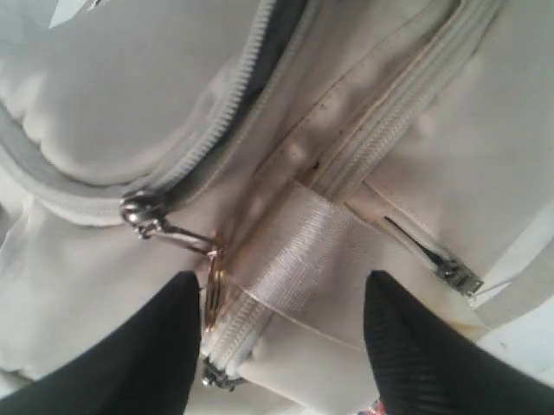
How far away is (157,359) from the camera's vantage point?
0.08 metres

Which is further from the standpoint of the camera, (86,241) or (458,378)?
(86,241)

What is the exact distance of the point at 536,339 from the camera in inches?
8.94

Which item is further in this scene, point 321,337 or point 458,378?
point 321,337

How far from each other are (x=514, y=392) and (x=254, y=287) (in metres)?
0.08

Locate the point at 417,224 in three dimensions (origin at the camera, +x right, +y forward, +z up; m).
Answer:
(0.051, 0.154, -0.013)

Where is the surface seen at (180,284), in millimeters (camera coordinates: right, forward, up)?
(-23, 105, -24)

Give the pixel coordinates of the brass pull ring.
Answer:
(213, 278)

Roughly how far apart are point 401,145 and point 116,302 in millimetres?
108

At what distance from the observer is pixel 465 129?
0.15 metres

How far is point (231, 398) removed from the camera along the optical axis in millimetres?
159

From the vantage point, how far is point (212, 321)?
138 mm

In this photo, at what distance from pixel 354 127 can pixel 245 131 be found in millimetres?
35

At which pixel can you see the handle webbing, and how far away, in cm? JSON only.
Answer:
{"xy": [303, 259], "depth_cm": 13.5}

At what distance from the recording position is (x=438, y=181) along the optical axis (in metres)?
0.15

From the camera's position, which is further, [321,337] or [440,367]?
[321,337]

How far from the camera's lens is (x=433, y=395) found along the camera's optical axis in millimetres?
71

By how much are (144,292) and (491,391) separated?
0.357 feet

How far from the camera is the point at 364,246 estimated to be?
0.14 meters
